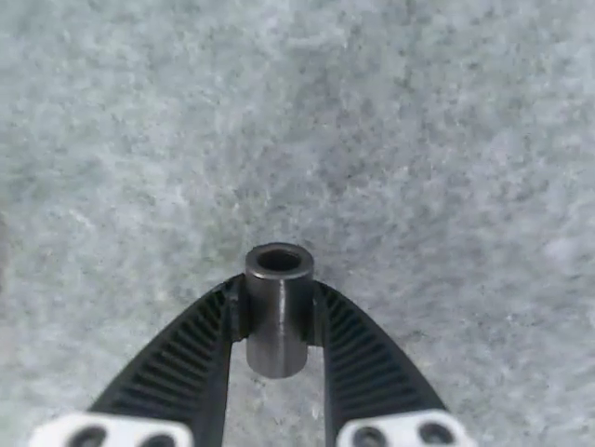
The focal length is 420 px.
From the viewpoint of this photo, the spot at pixel x=86, y=175 is thirteen centimetres away.
Measured point to point, the spot at pixel x=86, y=175 and the spot at pixel x=393, y=21 are ten centimetres apart.
The estimated distance from the spot at pixel x=565, y=402 to the spot at pixel x=337, y=206 is ten centimetres.
From the lens, the spot at pixel x=393, y=21 is about twelve centimetres away.
The spot at pixel x=412, y=16 is at a depth of twelve centimetres.
